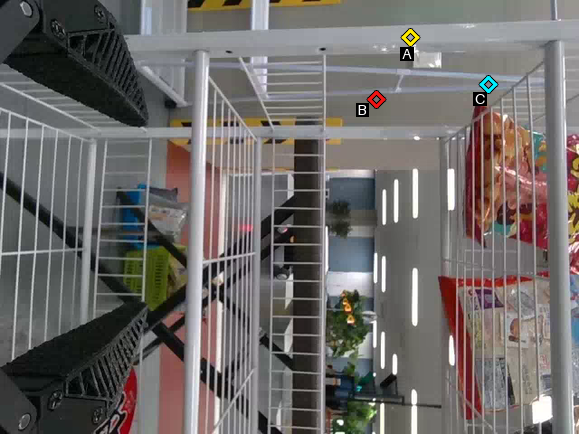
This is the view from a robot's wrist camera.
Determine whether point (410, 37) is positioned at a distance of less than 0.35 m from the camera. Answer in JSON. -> {"result": true}
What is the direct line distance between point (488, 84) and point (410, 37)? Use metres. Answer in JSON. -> {"result_m": 1.51}
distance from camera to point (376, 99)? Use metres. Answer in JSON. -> {"result_m": 1.54}
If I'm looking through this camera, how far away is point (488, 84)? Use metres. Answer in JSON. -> {"result_m": 1.48}
